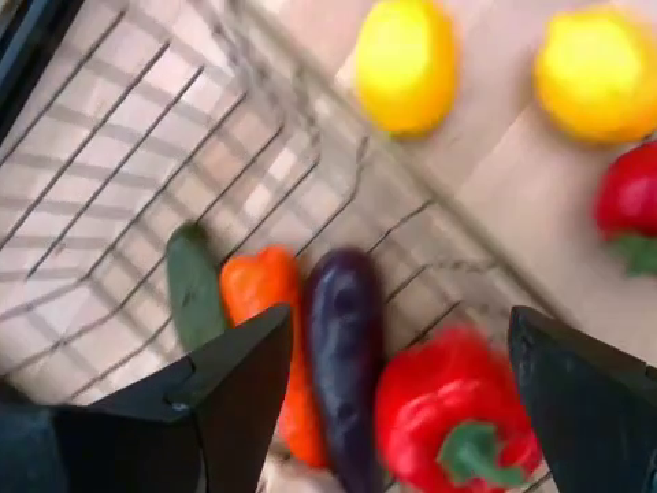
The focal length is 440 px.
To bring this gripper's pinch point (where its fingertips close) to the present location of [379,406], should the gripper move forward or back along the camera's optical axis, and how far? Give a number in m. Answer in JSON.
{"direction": "forward", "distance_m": 0.094}

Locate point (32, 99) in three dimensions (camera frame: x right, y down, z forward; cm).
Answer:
(-18.1, -9.0, 28.4)

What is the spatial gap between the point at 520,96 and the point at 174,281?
8.53 inches

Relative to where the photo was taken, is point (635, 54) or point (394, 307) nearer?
point (635, 54)

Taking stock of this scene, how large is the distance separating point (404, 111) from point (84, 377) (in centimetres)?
26.5

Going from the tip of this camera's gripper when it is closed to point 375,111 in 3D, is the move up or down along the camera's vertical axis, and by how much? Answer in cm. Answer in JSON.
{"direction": "up", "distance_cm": 8.5}

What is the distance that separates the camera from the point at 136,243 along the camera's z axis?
0.282m

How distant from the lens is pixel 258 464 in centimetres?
8.7

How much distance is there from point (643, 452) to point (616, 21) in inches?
7.73

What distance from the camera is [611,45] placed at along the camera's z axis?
18.1 cm

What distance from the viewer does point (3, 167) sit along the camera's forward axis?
0.957 feet

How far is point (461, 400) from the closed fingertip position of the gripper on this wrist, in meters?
0.095

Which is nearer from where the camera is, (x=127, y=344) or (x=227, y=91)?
(x=227, y=91)

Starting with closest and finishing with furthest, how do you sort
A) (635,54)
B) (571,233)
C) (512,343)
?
(512,343) < (635,54) < (571,233)

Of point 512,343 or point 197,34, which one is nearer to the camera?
point 512,343

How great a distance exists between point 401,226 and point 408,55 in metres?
0.093

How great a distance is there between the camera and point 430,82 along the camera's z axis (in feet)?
0.656

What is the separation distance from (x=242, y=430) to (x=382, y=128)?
6.73 inches

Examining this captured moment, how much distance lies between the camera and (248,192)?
265 mm

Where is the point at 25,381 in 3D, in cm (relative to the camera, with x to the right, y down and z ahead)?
(-20.3, 9.1, 30.9)

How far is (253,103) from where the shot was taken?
0.258 metres

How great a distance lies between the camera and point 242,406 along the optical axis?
0.078 meters

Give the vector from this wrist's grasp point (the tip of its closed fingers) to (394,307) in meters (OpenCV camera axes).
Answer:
(0.021, 0.016, 0.150)

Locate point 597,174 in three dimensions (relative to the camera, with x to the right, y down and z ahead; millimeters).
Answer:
(146, -39, 230)

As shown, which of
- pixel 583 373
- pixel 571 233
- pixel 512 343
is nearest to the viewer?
pixel 583 373

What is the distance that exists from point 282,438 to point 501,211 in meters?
0.174

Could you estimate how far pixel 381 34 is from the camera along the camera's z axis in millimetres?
200
